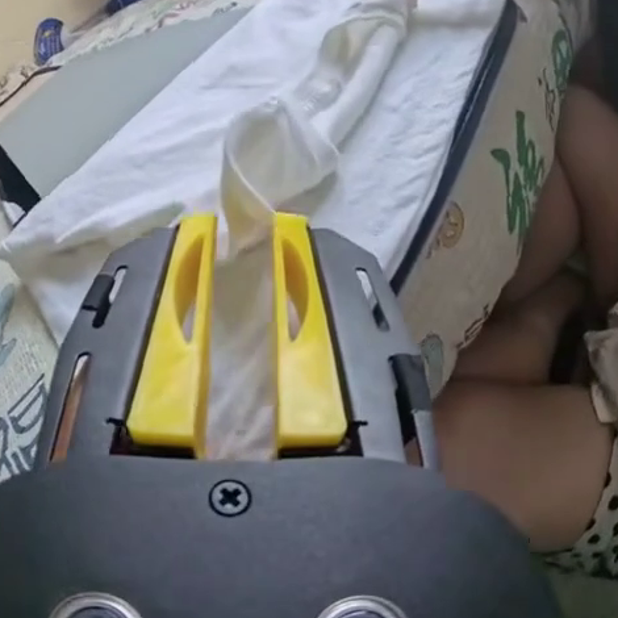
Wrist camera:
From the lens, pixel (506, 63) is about 9 inches away.
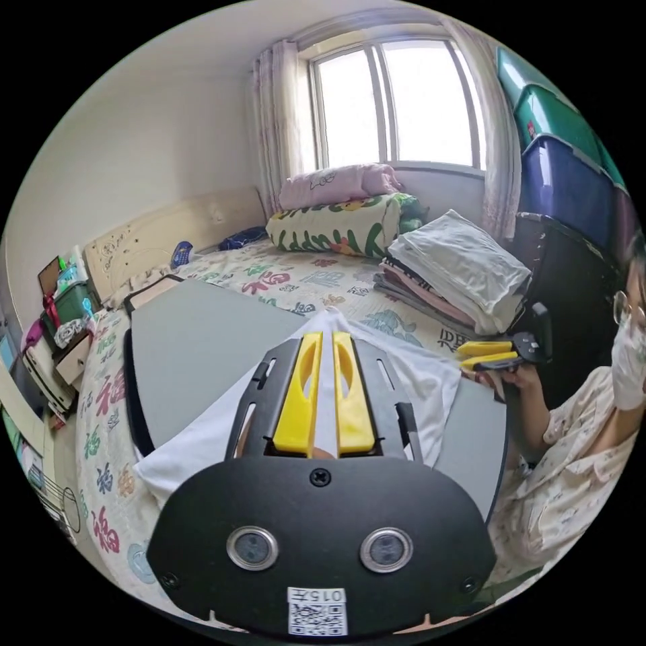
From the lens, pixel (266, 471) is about 2 inches away.
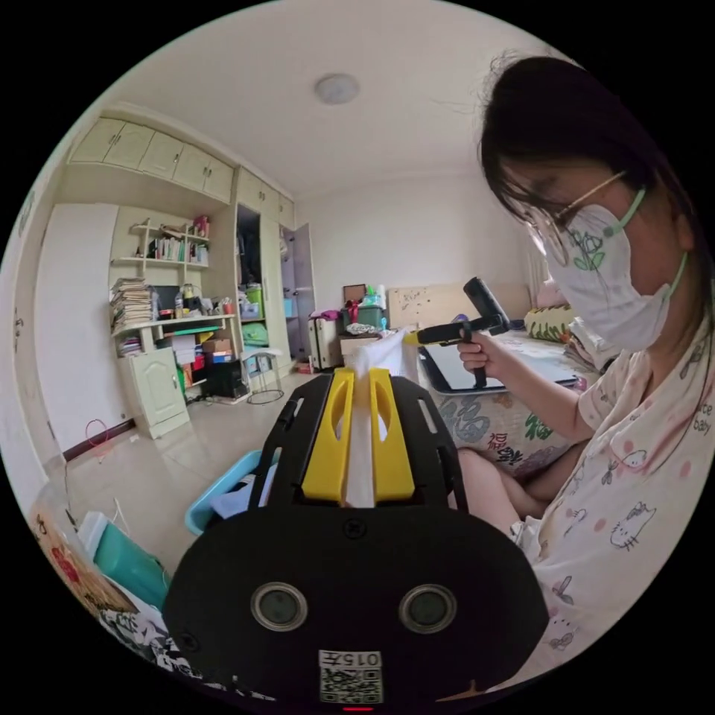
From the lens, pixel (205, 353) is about 80 inches away.
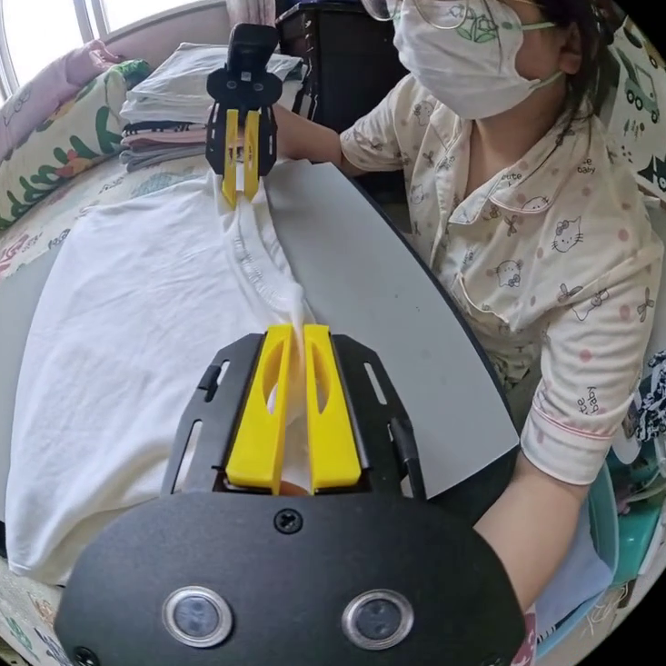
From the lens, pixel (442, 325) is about 9 inches away.
